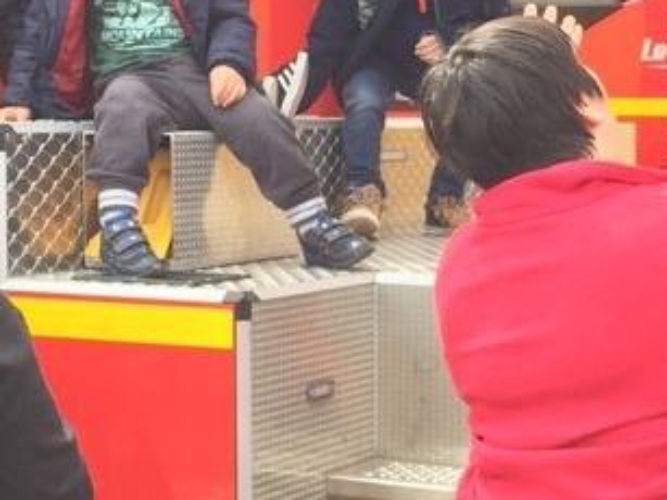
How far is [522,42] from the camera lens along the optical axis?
225 centimetres

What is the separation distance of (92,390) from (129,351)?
11 cm

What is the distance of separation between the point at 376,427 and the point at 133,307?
0.58m

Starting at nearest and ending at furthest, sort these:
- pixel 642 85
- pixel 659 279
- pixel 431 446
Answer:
pixel 659 279 < pixel 431 446 < pixel 642 85

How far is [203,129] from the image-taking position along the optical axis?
13.0 ft

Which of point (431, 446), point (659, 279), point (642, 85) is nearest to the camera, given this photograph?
point (659, 279)

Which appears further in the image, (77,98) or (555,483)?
(77,98)

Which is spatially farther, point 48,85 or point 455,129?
point 48,85

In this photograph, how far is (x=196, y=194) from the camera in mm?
3908

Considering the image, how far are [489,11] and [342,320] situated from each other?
173cm

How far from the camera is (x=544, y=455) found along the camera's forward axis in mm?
2184

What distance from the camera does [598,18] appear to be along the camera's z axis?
18.2 feet

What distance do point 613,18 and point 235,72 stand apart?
6.31 ft

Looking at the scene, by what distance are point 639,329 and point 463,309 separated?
0.27 m

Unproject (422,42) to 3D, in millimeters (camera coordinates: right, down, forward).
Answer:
(243, -564, 4833)

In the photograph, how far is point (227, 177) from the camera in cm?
402

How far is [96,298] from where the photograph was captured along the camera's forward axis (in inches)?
134

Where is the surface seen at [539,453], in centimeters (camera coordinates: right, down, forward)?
(26, 25, 219)

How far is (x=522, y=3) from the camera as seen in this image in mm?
5623

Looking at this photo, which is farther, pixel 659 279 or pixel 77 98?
pixel 77 98

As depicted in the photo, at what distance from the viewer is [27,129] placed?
3.63 meters

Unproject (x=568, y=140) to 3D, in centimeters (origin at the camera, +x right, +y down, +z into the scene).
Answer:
(30, -14, 227)

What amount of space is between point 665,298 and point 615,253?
3.4 inches
